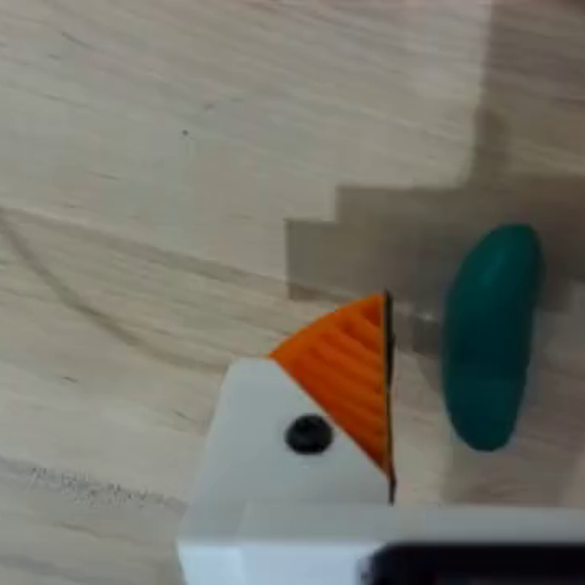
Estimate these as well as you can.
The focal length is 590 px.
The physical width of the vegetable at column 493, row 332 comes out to 3.2 centimetres.
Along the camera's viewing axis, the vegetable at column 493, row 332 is 19.6 centimetres out.
